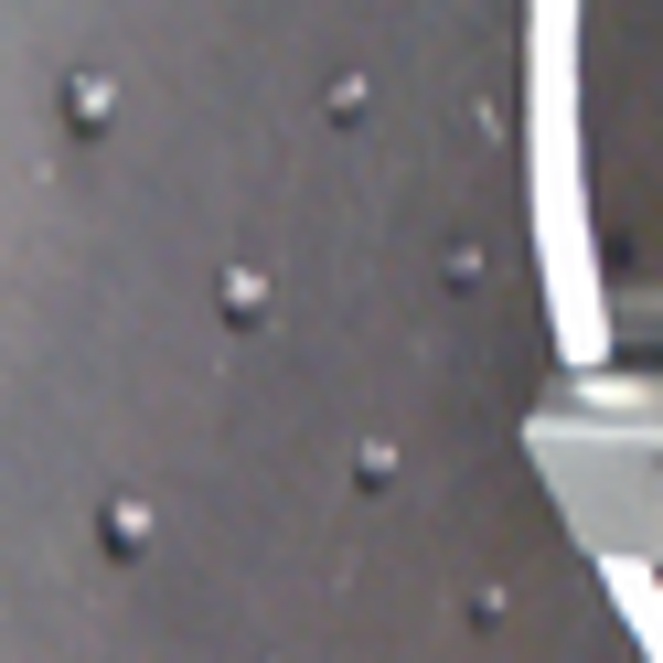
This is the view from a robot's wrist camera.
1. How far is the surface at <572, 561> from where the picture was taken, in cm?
15.5
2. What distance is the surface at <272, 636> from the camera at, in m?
0.125
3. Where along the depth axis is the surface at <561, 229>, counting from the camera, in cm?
14.4
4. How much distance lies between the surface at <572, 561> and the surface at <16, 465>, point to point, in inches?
3.2
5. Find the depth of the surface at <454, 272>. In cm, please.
14.7
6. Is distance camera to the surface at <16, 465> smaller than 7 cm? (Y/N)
N
